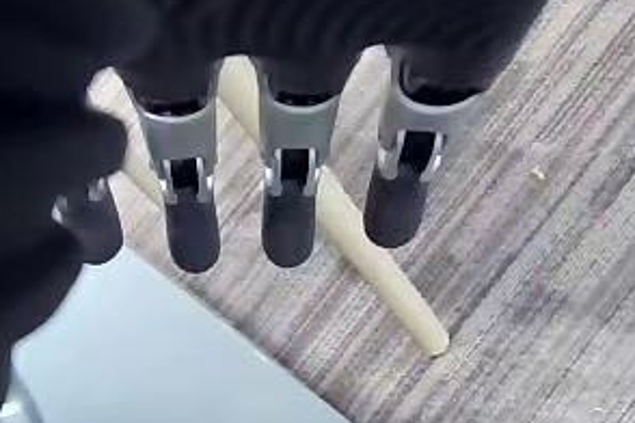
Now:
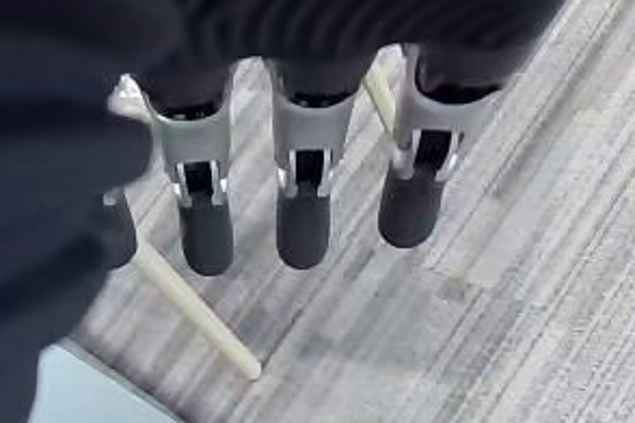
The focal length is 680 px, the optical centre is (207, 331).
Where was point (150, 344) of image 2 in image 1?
[287, 305]
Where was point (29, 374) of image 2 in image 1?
on the gripper
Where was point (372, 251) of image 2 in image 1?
out of view
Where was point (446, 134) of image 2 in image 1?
on the gripper
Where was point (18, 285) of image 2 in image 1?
on the gripper
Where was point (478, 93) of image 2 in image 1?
on the gripper
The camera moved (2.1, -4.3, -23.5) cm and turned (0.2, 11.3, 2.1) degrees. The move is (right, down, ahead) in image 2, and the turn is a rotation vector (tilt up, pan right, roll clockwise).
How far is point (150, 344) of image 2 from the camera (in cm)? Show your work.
In image 1: (287, 305)
Lens distortion: small
Without the rotation = (287, 305) rotated by (-0.2, -11.3, -2.1) degrees = (151, 307)
Shift in y = 307 - 344 = -37 px
Pixels from centre = 307 - 331 = -24 px
Depth = (focal length * move down - pixels from centre * move ahead) / shift = (680 * (-4.3) - (-24) * (-23.5)) / (-37) = (-2924 - 564) / (-37) = -3488 / (-37) = 94.3 cm
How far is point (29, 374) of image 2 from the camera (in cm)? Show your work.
In image 1: it moves with the camera, so can't triangulate
Estimated depth ≈ 7.2 cm
